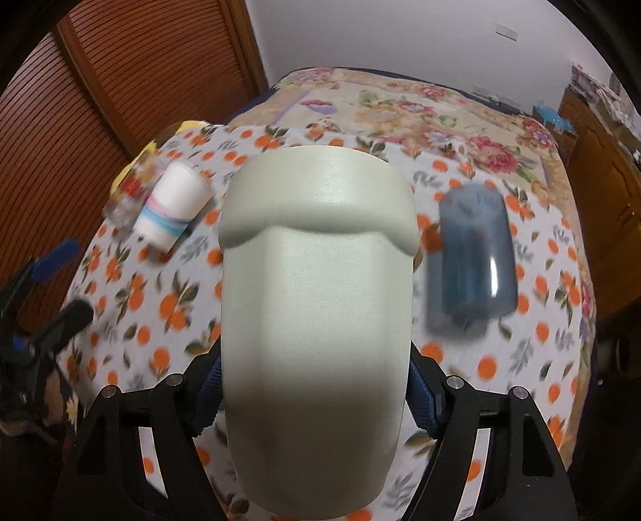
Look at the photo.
(1) The spot at (472,83) farther than the spot at (474,290) by, in m?
Solution: 1.055 meters
(2) Can you tell if the spot at (315,150) is more than 0.033 meters away from the camera? Write 1 for yes and 0 for no.
Solution: 1
(3) closer one? the spot at (161,97) / the spot at (327,187)
Solution: The spot at (327,187)
(4) Checking: how far is the spot at (505,287) from the spot at (315,150), in m?
Solution: 0.149 meters
(5) So which is further, the spot at (394,229) or the spot at (505,287)?
Solution: The spot at (505,287)
